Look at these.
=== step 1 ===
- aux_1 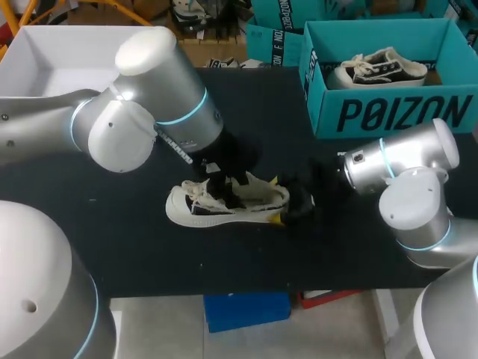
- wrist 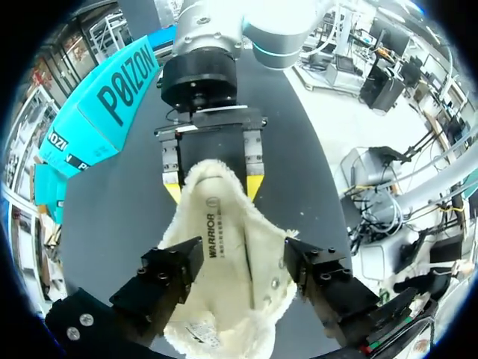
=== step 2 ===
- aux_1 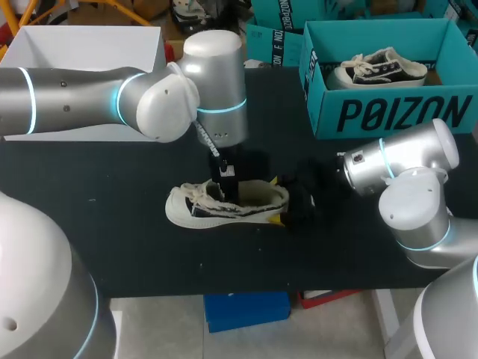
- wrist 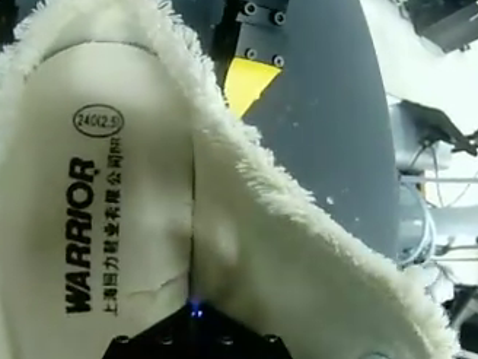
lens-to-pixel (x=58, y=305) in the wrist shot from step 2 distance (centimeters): 8
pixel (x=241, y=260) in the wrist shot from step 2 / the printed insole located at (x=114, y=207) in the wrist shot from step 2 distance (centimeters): 4
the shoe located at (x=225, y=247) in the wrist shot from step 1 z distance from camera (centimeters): 17
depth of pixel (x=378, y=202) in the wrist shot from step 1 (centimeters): 65
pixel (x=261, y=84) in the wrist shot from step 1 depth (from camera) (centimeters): 31
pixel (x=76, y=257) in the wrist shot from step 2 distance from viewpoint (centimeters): 8
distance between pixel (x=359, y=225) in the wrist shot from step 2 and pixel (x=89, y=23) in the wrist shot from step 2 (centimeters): 16
